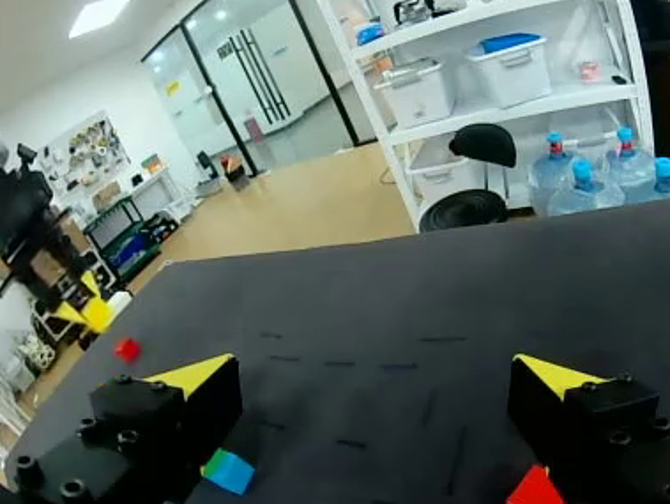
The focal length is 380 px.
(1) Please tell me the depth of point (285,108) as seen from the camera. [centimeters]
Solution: About 378.1 cm from the camera.
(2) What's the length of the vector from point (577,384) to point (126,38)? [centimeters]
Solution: My estimate is 515.0 cm.
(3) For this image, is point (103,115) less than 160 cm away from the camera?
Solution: no
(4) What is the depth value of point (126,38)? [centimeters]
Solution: Roughly 356.1 cm.
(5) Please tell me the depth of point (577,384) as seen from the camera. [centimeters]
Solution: Maybe 7.4 cm.
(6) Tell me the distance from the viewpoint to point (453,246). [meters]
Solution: Point (453,246) sits about 0.436 m away.
